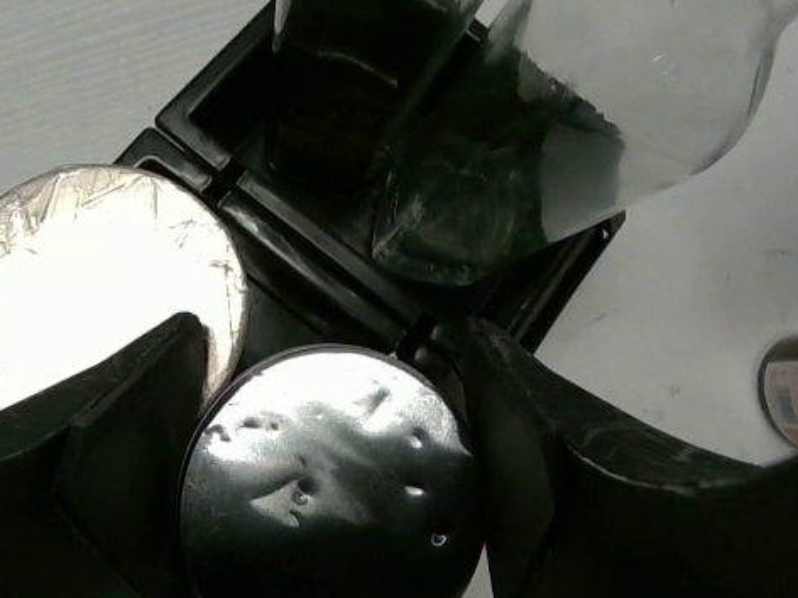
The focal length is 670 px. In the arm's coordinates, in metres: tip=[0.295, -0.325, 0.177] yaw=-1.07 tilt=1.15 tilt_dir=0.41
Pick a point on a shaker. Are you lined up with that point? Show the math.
Shaker: at (328, 497)
Where the gripper would land if lowered vertically: (275, 383)
Gap right in the picture ≈ -0.006 m (as if seen from straight overhead; perspective puts the point's pixel right of the landing spot)
Gap up in the picture ≈ -0.032 m
Picture right, in the arm's axes = (cos(yaw), sin(yaw)) = (cos(-1.07), sin(-1.07)) = (0.480, -0.877)
Picture up, in the arm's axes = (-sin(yaw), cos(yaw)) = (0.877, 0.480)
Move = gap right · picture right + gap up · picture up = -0.006 · (0.480, -0.877) + (-0.032) · (0.877, 0.480) = (-0.031, -0.010) m
Goal = tip + move = (0.295, -0.325) + (-0.031, -0.010) = (0.264, -0.335) m
Length of the move = √((-0.031)² + (-0.010)²) = 0.033 m
Lined up (within 0.02 m)? 0.033 ≥ 0.02, so no
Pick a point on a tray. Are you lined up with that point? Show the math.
Tray: at (320, 266)
Where the gripper would land if lowered vertically: (275, 383)
Gap right in the picture ≈ 0.009 m
Gap up in the picture ≈ 0.036 m
Picture right, in the arm's axes = (cos(yaw), sin(yaw)) = (cos(-1.07), sin(-1.07)) = (0.480, -0.877)
Picture up, in the arm's axes = (-sin(yaw), cos(yaw)) = (0.877, 0.480)
Move = gap right · picture right + gap up · picture up = 0.009 · (0.480, -0.877) + 0.036 · (0.877, 0.480) = (0.036, 0.009) m
Goal = tip + move = (0.295, -0.325) + (0.036, 0.009) = (0.331, -0.316) m
Length of the move = √(0.036² + 0.009²) = 0.037 m
Lined up (within 0.02 m)? 0.037 ≥ 0.02, so no
